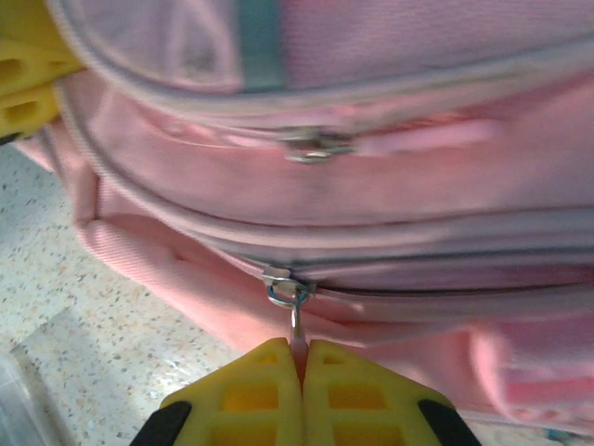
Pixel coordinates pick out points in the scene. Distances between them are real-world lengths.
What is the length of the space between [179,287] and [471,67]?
0.093 m

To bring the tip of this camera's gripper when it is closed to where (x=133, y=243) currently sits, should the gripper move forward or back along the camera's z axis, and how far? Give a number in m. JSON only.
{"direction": "forward", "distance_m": 0.020}

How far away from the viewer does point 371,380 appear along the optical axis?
7.0 centimetres

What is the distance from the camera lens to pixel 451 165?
0.255 feet

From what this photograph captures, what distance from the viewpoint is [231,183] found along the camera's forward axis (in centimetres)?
9.2

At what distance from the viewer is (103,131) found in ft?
0.344

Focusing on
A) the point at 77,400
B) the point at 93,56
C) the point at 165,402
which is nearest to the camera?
the point at 165,402

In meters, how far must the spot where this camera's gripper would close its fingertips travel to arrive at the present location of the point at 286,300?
0.016

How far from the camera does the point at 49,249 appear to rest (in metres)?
0.221

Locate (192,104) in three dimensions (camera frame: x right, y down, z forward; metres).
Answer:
(-0.023, -0.026, 0.079)

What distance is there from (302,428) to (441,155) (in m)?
0.060

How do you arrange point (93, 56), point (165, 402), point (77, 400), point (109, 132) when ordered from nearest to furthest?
point (165, 402) < point (93, 56) < point (109, 132) < point (77, 400)

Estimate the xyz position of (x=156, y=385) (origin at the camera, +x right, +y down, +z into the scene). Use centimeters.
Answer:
(-7.5, 8.4, 19.0)

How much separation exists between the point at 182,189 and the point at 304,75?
0.044 metres

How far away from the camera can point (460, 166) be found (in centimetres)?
7.7

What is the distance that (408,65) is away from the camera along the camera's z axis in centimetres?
6.8

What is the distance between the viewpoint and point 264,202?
90mm

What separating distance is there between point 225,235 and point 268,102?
0.035 metres

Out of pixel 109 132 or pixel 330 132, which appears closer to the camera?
pixel 330 132

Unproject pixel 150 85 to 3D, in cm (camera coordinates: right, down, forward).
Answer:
(-3.3, -3.1, 8.0)

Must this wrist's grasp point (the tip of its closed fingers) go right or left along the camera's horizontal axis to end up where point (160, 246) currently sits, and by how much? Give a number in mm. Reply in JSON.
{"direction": "left", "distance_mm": 44}

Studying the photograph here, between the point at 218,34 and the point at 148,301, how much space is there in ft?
0.533

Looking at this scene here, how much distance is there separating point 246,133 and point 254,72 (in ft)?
0.046

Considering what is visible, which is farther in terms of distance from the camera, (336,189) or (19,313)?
(19,313)

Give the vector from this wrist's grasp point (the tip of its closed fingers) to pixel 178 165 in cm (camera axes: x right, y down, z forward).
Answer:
(-3.3, -5.1, 0.3)

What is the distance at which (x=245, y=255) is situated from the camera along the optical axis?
0.095m
